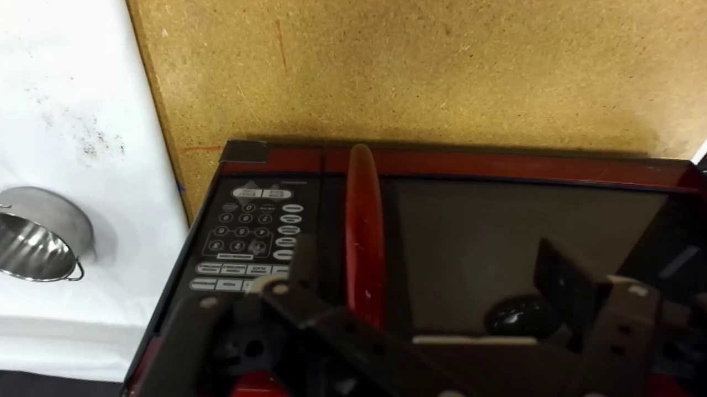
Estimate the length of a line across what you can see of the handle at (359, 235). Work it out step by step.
True size ≈ 2.5 cm
Edges: (345, 236), (383, 235)
Size in pixels = √((383 - 345)² + (236 - 235)²) = 38 px
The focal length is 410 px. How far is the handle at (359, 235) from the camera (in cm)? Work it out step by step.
Depth = focal length × true size / size in pixels = 410 × 2.5 / 38 = 27.0 cm
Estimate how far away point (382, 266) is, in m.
0.25
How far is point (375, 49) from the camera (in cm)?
38.0
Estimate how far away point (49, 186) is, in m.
0.48
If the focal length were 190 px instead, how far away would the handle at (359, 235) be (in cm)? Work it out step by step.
Depth = focal length × true size / size in pixels = 190 × 2.5 / 38 = 12.5 cm
